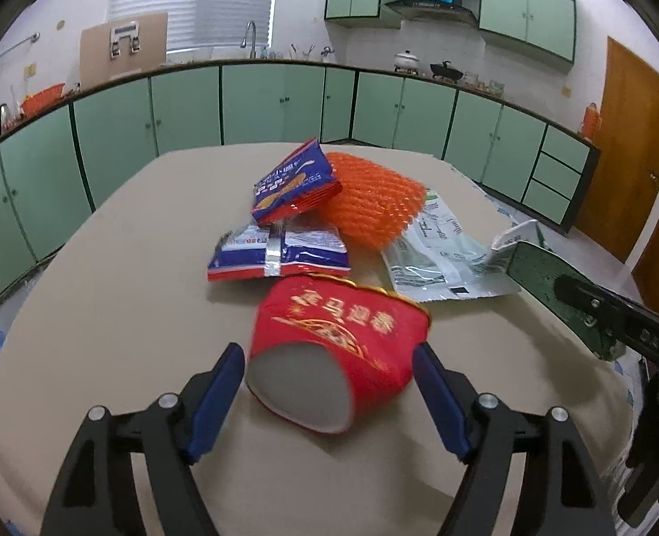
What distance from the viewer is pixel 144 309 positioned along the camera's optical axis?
16.2cm

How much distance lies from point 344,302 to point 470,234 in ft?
0.698

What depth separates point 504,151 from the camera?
1609 mm

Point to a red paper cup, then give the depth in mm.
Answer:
(341, 343), 99 mm

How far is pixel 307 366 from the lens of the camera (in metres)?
0.099

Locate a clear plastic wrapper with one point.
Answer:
[438,258]

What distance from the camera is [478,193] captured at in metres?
0.359

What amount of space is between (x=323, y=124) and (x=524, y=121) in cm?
162.9

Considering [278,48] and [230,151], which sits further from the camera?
[278,48]

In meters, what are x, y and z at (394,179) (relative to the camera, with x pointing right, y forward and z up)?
(0.046, 0.185, 0.064)

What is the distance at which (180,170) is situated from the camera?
37.0 cm

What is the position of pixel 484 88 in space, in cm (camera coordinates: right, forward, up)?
(122.7, 155.9, 145.2)

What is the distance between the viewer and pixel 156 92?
0.978 m

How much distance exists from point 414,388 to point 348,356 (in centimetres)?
6.6

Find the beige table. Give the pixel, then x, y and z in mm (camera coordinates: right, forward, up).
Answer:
(128, 263), at (-181, 198, 6)

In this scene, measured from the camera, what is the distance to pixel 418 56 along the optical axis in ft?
6.632

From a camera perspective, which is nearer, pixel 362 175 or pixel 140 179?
pixel 362 175

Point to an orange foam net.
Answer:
[372,196]

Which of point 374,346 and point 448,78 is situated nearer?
point 374,346

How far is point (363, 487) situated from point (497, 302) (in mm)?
170

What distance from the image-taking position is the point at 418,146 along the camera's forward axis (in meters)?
2.076
